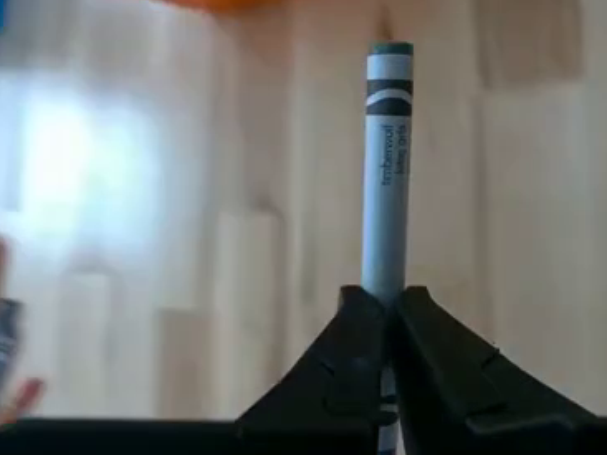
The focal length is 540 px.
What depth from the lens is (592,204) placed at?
18.8 cm

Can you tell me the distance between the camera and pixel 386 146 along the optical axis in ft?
0.320

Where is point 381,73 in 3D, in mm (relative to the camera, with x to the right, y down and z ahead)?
(14, -28, 98)

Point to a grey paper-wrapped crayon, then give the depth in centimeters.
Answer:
(386,169), 9.8 centimeters

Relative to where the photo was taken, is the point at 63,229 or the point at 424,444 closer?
the point at 424,444

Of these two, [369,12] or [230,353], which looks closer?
[369,12]

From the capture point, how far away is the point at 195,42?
0.995 ft

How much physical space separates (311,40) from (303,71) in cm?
1.6

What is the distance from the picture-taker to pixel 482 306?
8.14 inches

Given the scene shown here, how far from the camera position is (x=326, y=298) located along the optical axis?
0.803ft

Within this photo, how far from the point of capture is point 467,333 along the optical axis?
3.22 inches

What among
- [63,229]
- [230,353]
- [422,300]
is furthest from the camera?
[63,229]

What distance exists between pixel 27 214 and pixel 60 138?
0.058 meters

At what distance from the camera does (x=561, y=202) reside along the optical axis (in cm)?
19.4

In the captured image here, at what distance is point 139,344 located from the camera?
0.307 meters

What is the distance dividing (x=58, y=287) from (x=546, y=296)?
0.291 m

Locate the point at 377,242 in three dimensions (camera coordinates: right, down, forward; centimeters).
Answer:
(1.4, 0.3, 9.8)

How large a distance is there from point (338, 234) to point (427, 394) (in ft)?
0.564
